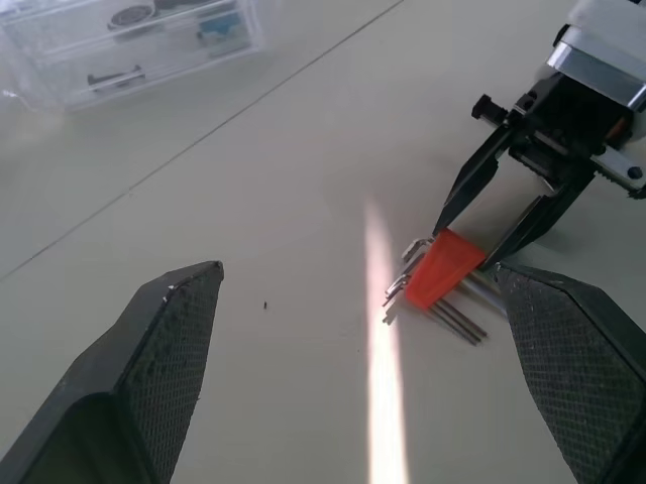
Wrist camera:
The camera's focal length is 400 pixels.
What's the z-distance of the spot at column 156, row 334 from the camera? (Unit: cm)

The depth of the spot at column 156, row 334 is 6.5 cm.

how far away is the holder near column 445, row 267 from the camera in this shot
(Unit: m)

The distance from the camera to the holder near column 445, row 267 is 0.210 m.

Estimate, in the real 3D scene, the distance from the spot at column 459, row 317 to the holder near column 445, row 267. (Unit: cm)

The real-world distance between the spot at column 459, row 317 and the holder near column 445, row 267 is approximately 2.8 cm.

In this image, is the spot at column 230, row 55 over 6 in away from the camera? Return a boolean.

true

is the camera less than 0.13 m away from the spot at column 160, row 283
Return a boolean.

true

